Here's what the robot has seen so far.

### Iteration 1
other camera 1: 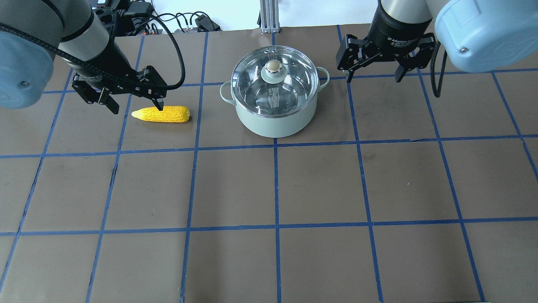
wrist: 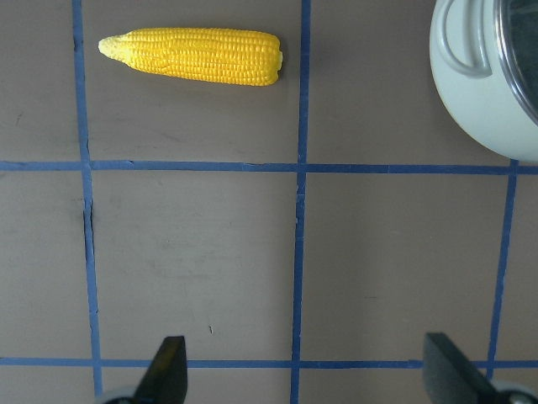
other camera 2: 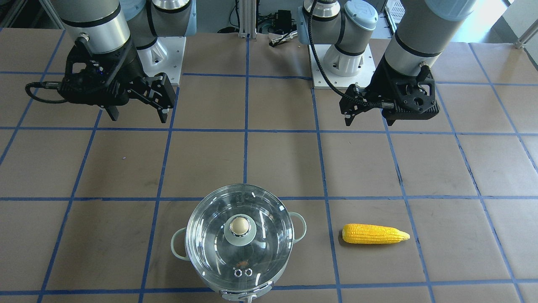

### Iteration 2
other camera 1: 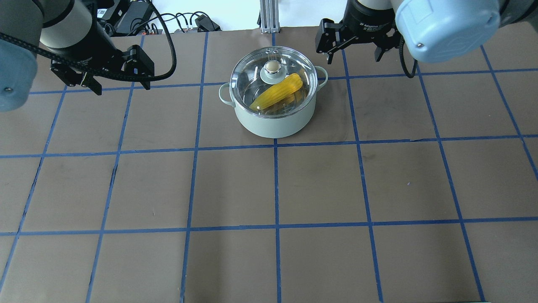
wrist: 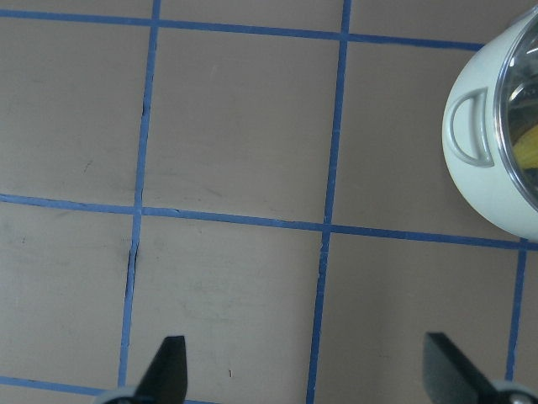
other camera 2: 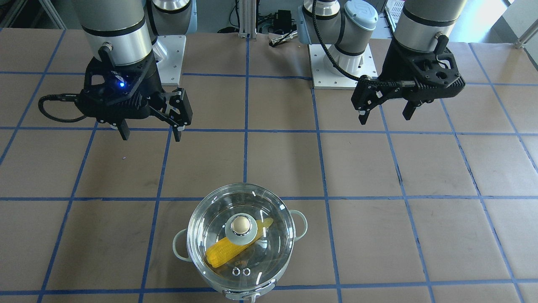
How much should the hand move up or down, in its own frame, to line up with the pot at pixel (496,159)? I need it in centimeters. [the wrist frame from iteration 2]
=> Looking through the wrist camera, the vertical separation between the gripper's forward line and the pot at pixel (496,159) is 7.7cm up.
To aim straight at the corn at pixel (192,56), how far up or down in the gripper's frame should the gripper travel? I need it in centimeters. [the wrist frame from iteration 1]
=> In the end effector frame, the vertical misalignment between the approach axis and the corn at pixel (192,56) is 17.6cm up.
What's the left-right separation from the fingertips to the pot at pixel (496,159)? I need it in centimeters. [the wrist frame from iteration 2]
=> Centering the tool tip on the pot at pixel (496,159) calls for a sideways translation of 18.9cm right.
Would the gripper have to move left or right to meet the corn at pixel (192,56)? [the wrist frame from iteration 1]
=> To center on the corn at pixel (192,56), the arm must translate left.
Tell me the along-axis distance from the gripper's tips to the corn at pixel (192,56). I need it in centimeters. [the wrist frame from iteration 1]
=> Moving straight along its axis, the tool tip reaches the level of the corn at pixel (192,56) after 23.2cm.
